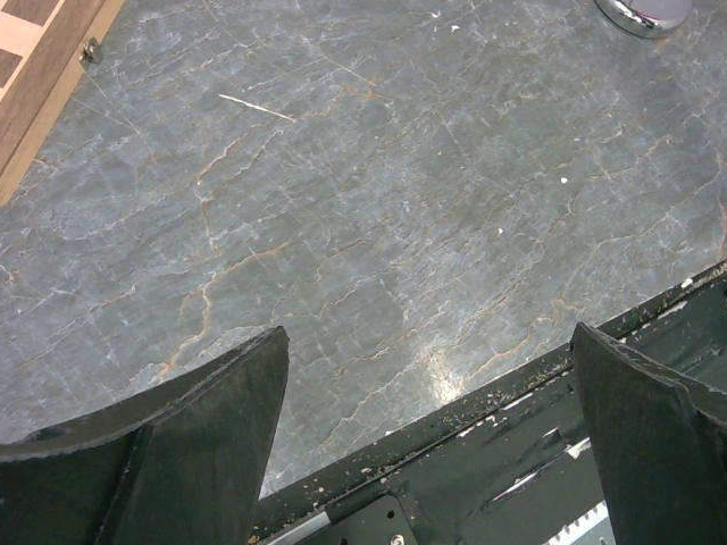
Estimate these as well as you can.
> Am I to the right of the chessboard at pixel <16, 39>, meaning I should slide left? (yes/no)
Yes.
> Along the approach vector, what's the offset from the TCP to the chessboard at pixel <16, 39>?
Approx. 0.302 meters.
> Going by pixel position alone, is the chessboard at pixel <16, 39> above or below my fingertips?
Above.
